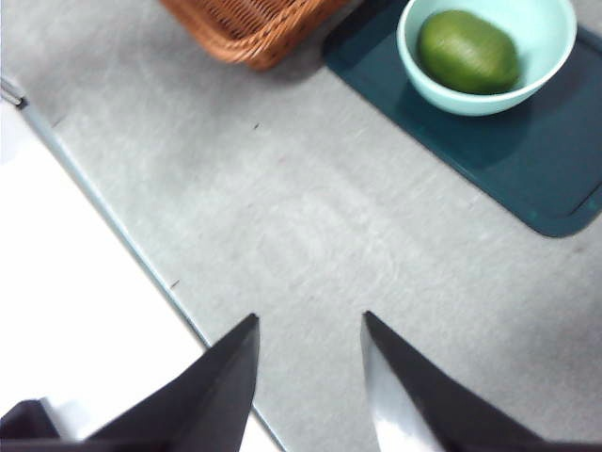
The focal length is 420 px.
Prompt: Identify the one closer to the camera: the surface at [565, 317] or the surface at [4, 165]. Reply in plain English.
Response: The surface at [565, 317], by the look of it.

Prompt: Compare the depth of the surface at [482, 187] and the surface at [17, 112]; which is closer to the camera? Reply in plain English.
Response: the surface at [482, 187]

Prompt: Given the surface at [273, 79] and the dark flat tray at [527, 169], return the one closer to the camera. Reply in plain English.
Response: It looks like the dark flat tray at [527, 169] is nearer.

